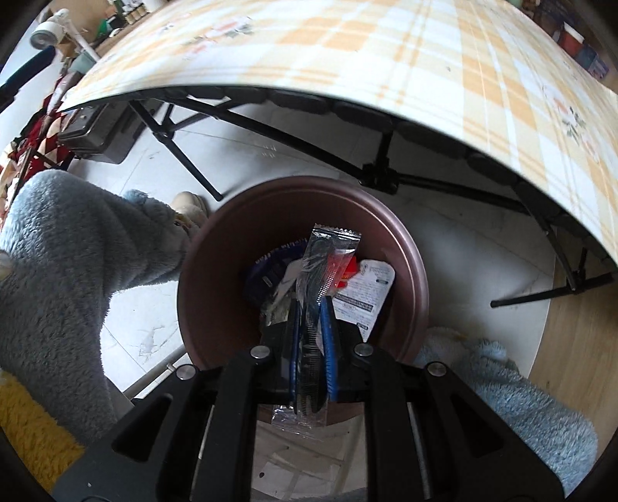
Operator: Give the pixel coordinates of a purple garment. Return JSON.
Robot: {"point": null}
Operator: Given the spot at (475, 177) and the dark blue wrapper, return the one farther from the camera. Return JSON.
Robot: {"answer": "spot at (475, 177)"}
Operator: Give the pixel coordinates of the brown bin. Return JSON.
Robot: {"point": [216, 278]}
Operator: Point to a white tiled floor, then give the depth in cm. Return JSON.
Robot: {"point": [146, 321], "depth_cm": 60.0}
